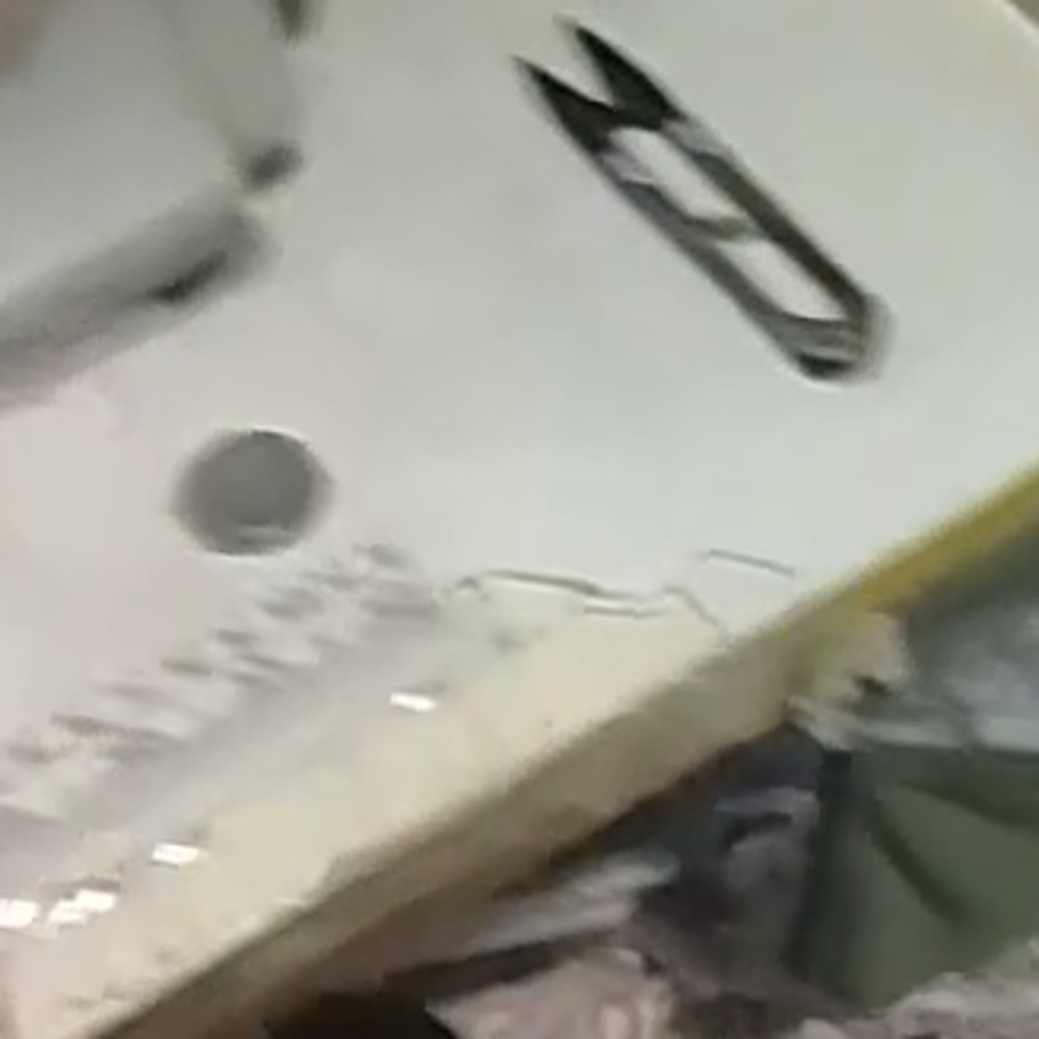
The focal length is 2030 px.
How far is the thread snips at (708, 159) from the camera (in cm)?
39.3
